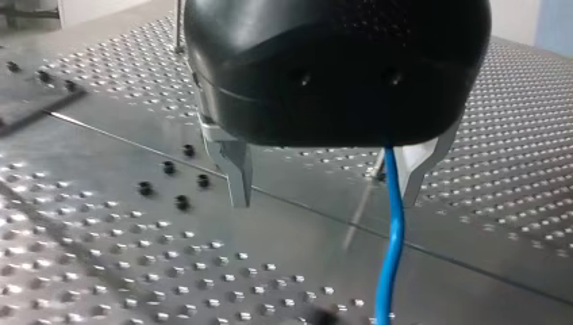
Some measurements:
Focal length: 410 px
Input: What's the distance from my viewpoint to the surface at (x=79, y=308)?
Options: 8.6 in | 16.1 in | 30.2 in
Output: 8.6 in
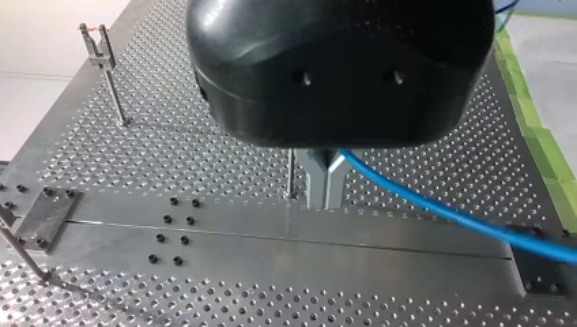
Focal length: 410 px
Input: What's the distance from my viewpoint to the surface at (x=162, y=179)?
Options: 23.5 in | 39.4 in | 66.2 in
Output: 23.5 in
